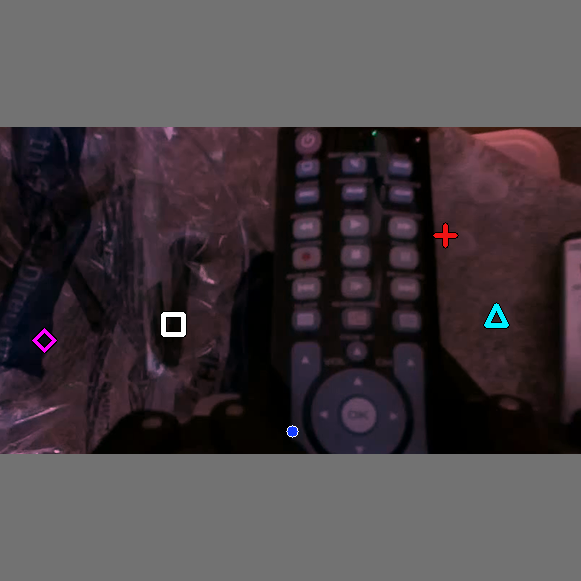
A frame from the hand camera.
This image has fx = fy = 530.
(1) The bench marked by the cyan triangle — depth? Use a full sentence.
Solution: The z-distance from the camera to the bench marked by the cyan triangle is 18.7 centimeters.
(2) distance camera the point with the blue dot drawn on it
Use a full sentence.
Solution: The point with the blue dot drawn on it appears at a camera distance of 13.8 centimeters.
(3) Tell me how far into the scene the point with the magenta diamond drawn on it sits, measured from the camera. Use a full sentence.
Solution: The point with the magenta diamond drawn on it appears at a camera distance of 19.7 centimeters.
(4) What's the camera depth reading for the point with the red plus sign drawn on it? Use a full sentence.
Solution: The estimated depth of the point with the red plus sign drawn on it from the camera is 19.4 centimeters.
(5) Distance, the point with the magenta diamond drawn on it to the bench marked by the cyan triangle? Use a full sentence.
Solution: As the crow flies, the point with the magenta diamond drawn on it to the bench marked by the cyan triangle is 16.6 centimeters.
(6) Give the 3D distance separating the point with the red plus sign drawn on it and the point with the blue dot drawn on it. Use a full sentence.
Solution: Taking depth into account, the point with the red plus sign drawn on it and the point with the blue dot drawn on it are 9.6 centimeters apart.
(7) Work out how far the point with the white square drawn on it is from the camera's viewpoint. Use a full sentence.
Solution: The z-distance from the camera to the point with the white square drawn on it is 18.6 centimeters.
